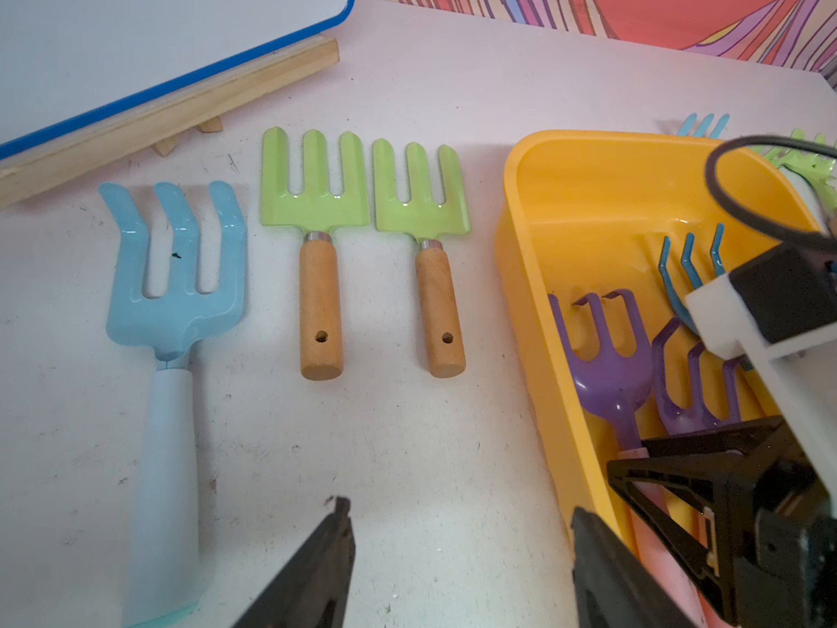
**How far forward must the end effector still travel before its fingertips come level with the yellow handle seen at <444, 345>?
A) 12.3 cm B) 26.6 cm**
A

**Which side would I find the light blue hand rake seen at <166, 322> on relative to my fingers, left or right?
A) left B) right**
A

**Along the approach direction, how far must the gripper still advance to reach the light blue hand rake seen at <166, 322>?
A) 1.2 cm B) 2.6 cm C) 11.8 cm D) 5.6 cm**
C

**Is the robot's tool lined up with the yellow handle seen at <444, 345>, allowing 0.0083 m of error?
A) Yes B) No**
B

